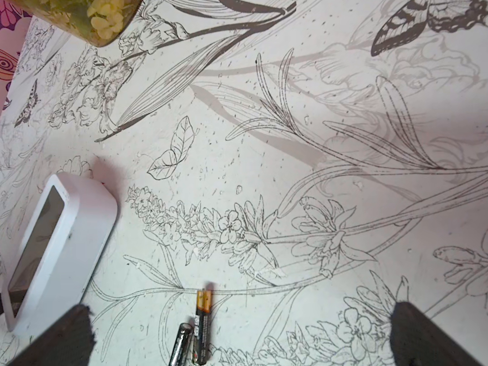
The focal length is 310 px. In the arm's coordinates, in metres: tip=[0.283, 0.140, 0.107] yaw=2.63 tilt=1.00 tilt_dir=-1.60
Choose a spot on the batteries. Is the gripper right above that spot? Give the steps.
Batteries: pixel (176, 357)
Going straight down, the gripper lands at: (345, 303)
Offset right in the image ~ -0.121 m
Offset up in the image ~ -0.037 m
Image right, in the arm's axes = (cos(yaw), sin(yaw)) = (cos(2.63), sin(2.63)) = (-0.872, 0.490)
Image up, in the arm's axes = (-sin(yaw), cos(yaw)) = (-0.490, -0.872)
Move = offset right * image right + offset up * image up = -0.121 * (-0.872, 0.490) + (-0.037) * (-0.490, -0.872) = (0.124, -0.027) m
New position = tip + move = (0.283, 0.140) + (0.124, -0.027) = (0.407, 0.113) m
Distance to move = sqrt(0.124**2 + (-0.027)**2) = 0.127 m
Lined up (within 0.02 m)? 0.127 >= 0.02, so no
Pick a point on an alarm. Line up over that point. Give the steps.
Alarm: pixel (65, 244)
Going straight down, the gripper lands at: (345, 303)
Offset right in the image ~ -0.229 m
Offset up in the image ~ 0.036 m
Image right, in the arm's axes = (cos(yaw), sin(yaw)) = (cos(2.63), sin(2.63)) = (-0.872, 0.490)
Image up, in the arm's axes = (-sin(yaw), cos(yaw)) = (-0.490, -0.872)
Move = offset right * image right + offset up * image up = -0.229 * (-0.872, 0.490) + 0.036 * (-0.490, -0.872) = (0.182, -0.144) m
New position = tip + move = (0.283, 0.140) + (0.182, -0.144) = (0.465, -0.004) m
Distance to move = sqrt(0.182**2 + (-0.144)**2) = 0.232 m
Lined up before the move (within 0.02 m)? 0.232 >= 0.02, so no
